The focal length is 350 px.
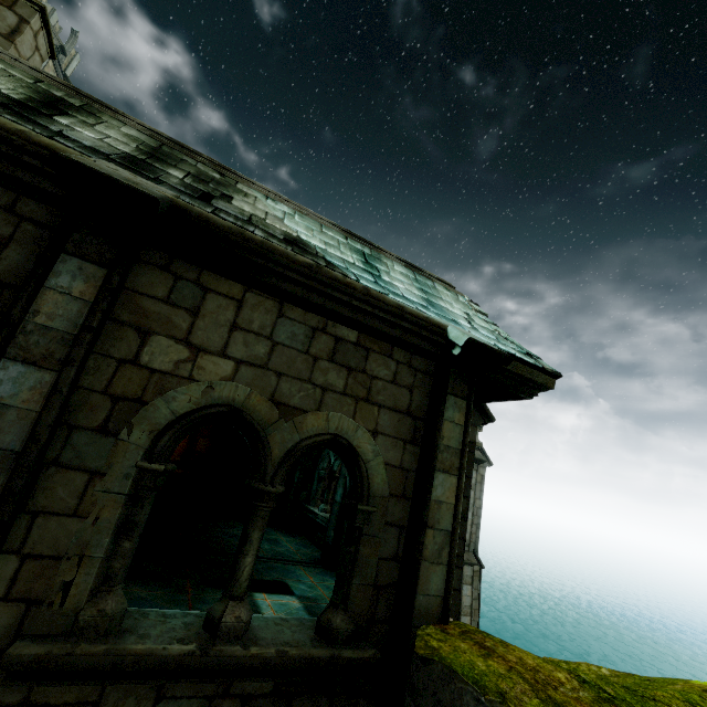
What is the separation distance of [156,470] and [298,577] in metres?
6.33

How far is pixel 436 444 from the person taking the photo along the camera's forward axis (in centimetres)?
395

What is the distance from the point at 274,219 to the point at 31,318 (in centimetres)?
286

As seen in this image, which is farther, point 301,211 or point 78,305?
point 301,211

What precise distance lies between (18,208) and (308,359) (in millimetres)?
2656

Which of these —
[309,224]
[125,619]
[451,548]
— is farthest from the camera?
[309,224]

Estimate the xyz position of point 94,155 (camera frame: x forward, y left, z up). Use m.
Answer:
(3.26, 2.39, 1.83)

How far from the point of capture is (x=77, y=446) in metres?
2.71

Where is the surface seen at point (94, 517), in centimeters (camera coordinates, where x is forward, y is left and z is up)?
(268, 196, -124)

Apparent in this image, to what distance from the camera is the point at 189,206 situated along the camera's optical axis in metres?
3.16

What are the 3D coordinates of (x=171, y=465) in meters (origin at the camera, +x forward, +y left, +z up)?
(3.03, 1.56, -0.96)

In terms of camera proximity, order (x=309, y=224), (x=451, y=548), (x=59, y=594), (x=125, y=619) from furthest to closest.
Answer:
(x=309, y=224), (x=451, y=548), (x=125, y=619), (x=59, y=594)

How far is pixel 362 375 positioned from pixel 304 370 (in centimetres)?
68

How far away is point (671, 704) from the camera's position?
114 inches

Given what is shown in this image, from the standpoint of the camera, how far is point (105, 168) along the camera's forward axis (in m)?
2.87

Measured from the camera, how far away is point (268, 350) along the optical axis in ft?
11.5

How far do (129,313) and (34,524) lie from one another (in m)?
1.68

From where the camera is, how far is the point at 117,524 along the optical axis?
2.74m

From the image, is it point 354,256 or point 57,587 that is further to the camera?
point 354,256

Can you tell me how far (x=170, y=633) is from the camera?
9.19ft

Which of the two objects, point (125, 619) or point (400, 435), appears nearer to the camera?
point (125, 619)

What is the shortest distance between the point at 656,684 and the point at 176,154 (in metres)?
8.03

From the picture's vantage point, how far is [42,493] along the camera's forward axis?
2568 millimetres
